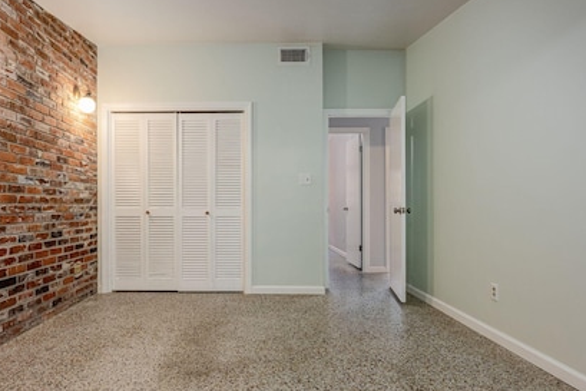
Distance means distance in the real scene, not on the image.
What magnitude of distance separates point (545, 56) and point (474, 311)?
66.8 inches

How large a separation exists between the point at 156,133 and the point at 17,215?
161 cm

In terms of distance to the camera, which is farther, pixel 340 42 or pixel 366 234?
pixel 366 234

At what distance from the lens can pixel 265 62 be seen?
370cm

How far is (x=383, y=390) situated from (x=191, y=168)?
8.80ft

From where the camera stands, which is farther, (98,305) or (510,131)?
(98,305)

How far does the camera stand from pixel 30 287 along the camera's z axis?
2420 millimetres

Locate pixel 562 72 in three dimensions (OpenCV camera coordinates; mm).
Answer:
(1396, -640, 2199)

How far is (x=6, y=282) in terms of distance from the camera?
219 cm

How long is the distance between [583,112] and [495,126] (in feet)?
2.08

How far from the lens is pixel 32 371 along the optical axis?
1.79 m

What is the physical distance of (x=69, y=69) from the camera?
3.05 m

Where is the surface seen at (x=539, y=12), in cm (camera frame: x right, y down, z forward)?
(137, -103, 237)

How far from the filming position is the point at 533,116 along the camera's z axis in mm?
2376

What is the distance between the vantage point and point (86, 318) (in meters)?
2.69

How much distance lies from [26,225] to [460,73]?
3.42 metres

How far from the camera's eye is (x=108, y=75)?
3.55 m

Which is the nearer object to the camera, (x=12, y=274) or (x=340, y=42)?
(x=12, y=274)

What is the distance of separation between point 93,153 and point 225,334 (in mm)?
2241

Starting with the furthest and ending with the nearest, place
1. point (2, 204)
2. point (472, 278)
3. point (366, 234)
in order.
point (366, 234)
point (472, 278)
point (2, 204)

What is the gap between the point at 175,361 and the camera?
6.60ft

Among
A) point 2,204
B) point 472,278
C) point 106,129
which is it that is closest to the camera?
point 2,204

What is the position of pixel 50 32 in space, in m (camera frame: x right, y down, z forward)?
(-1.95, -1.30, 2.81)
